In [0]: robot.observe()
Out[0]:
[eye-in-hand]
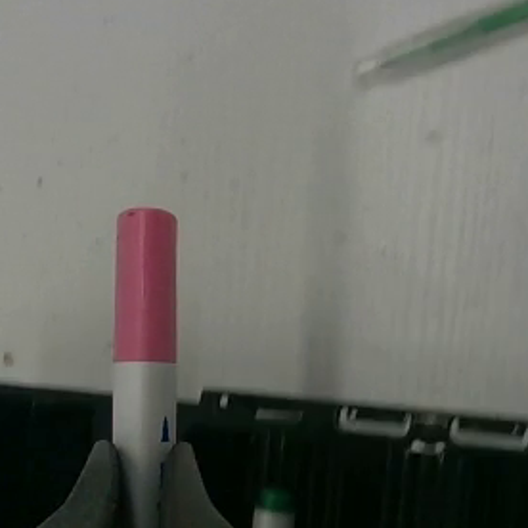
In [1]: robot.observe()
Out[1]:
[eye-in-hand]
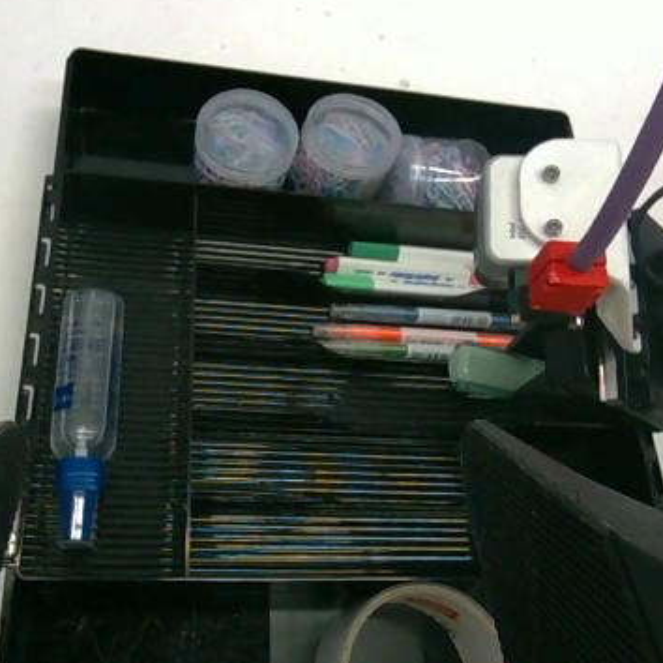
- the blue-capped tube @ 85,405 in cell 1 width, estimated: 3.2 centimetres.
